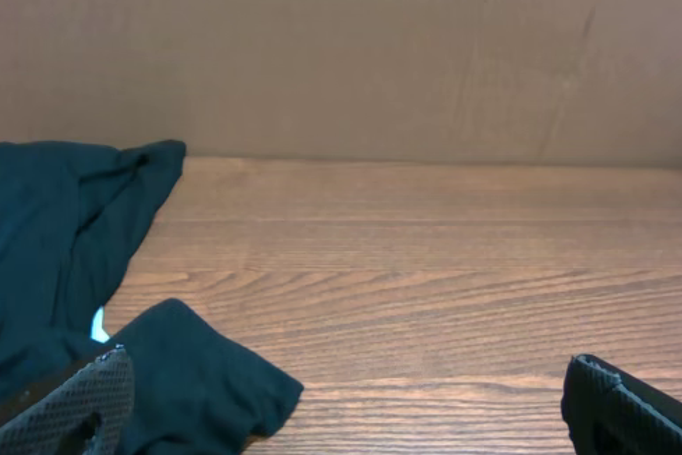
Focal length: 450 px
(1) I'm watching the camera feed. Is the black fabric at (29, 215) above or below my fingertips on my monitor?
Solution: above
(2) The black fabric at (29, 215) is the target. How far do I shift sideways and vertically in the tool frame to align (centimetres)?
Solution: left 28.1 and down 10.4
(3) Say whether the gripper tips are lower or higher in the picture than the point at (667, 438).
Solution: higher
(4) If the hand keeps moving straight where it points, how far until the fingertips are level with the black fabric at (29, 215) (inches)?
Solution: 10.9
